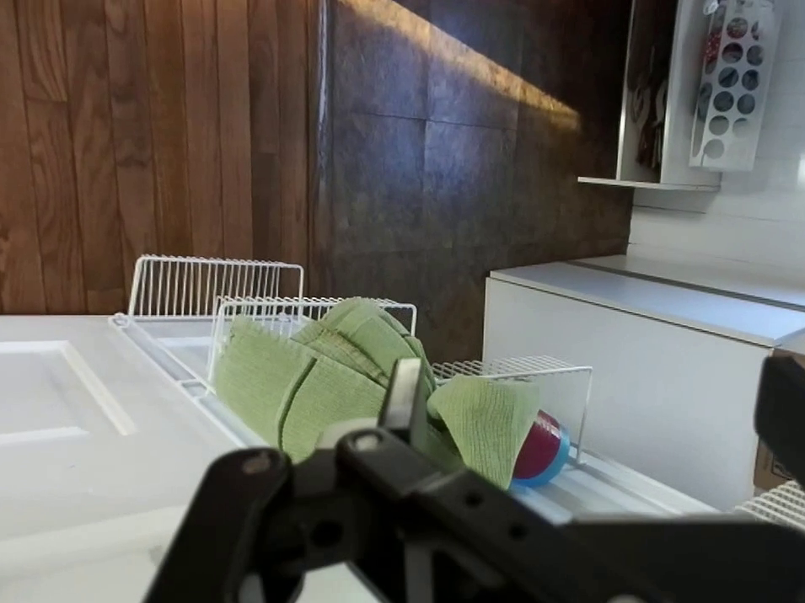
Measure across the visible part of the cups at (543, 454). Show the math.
Real size ≈ 7.2 cm
Opposite edges: (528, 487), (559, 423)
Size in the image = sqrt((559 - 528)^2 + (487 - 423)^2) = 71 px
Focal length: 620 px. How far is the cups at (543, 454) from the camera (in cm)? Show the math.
Distance = focal length * real size / size in the image = 620 * 7.2 / 71 = 62.9 cm
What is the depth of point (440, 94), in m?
1.44
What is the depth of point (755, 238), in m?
1.70
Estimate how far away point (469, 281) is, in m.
1.64
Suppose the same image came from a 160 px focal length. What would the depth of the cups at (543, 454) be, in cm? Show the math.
Distance = focal length * real size / size in the image = 160 * 7.2 / 71 = 16.2 cm
